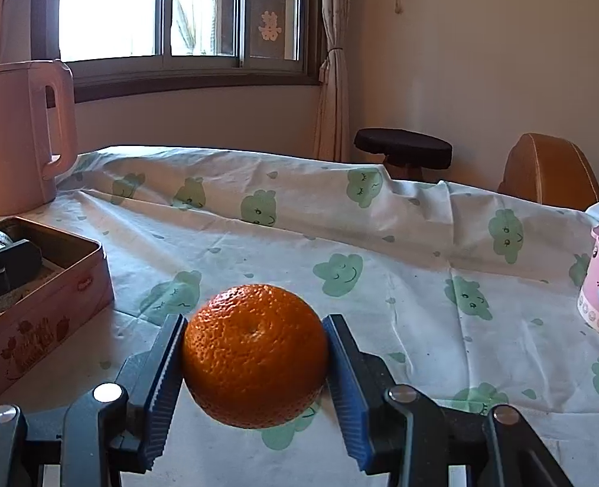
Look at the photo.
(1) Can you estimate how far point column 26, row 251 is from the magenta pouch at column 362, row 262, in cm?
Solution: No magenta pouch in view.
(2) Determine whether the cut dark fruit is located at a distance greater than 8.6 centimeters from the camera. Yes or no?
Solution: Not visible.
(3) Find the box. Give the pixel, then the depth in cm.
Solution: column 58, row 312, 20.9 centimeters
